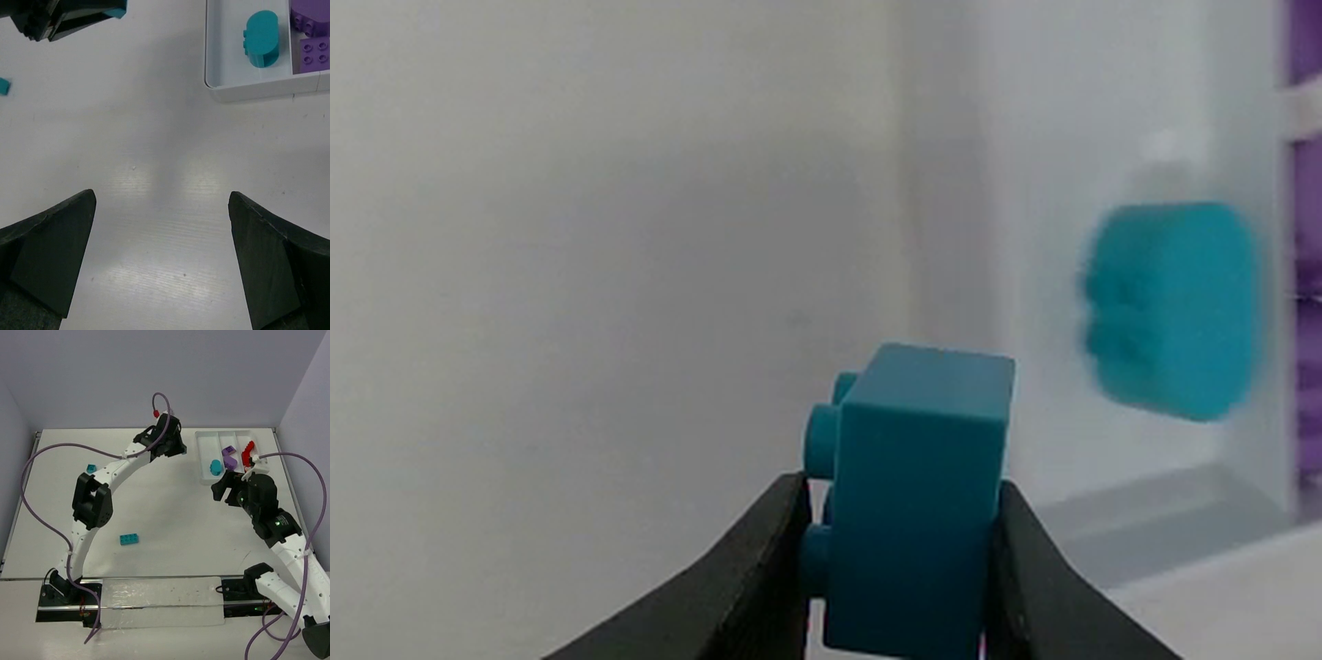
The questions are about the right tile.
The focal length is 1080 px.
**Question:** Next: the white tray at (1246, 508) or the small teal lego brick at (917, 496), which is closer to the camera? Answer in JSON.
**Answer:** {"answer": "small teal lego brick"}

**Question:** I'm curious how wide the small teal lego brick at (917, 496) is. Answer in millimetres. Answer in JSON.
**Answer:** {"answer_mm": 20}

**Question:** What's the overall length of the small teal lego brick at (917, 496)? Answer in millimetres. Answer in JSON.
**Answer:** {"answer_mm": 42}

